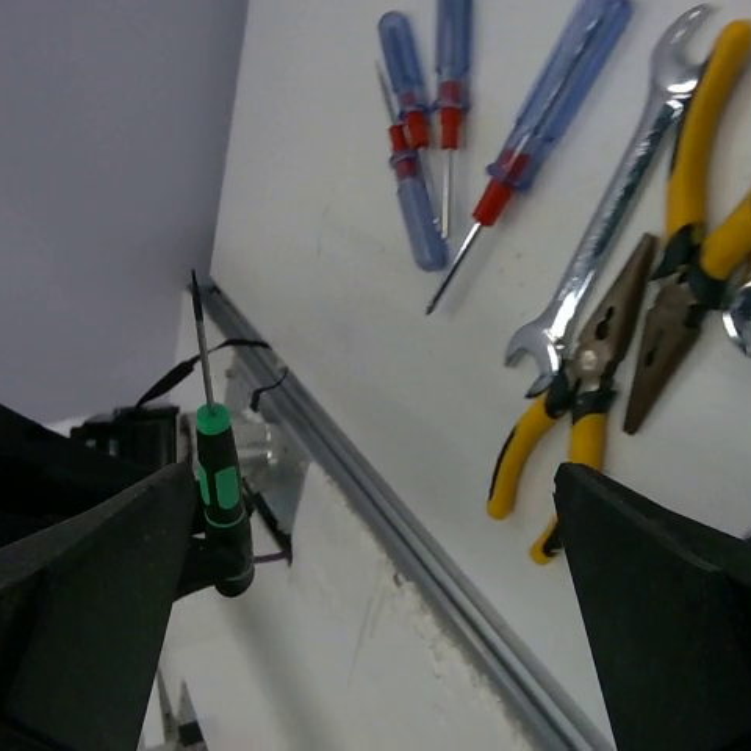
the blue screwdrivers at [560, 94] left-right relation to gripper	right
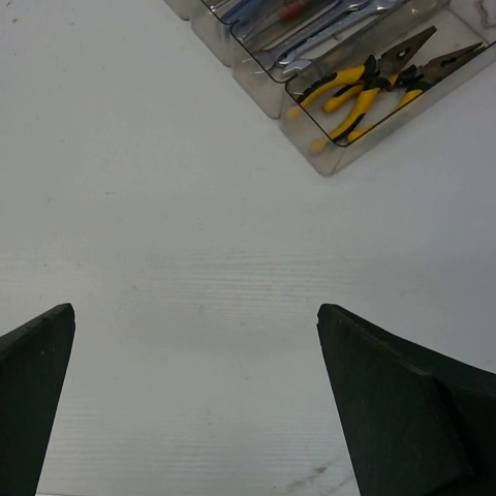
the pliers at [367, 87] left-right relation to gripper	right
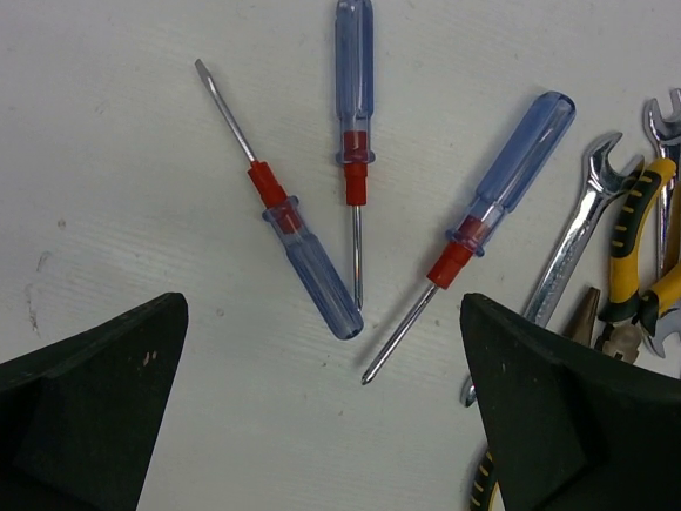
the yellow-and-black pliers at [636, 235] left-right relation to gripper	right
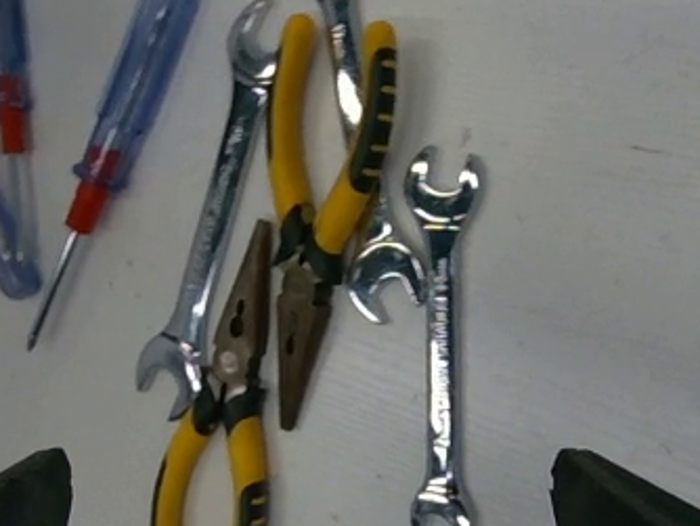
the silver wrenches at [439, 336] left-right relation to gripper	right
